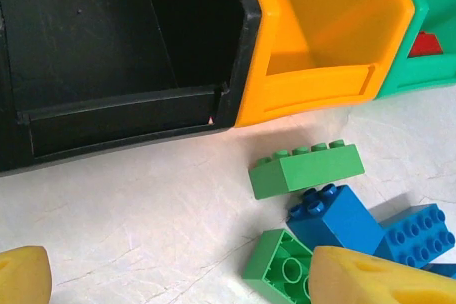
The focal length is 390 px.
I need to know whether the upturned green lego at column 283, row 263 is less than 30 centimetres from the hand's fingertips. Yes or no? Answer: yes
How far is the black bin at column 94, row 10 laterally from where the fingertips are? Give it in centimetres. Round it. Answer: left 5 centimetres
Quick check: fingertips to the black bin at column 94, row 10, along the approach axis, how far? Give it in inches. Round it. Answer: 7 inches
